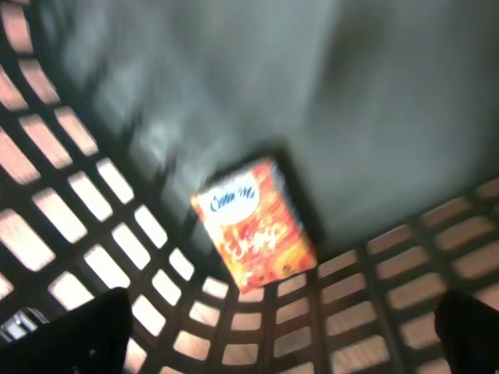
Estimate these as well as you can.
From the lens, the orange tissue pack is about 7.9 inches away.
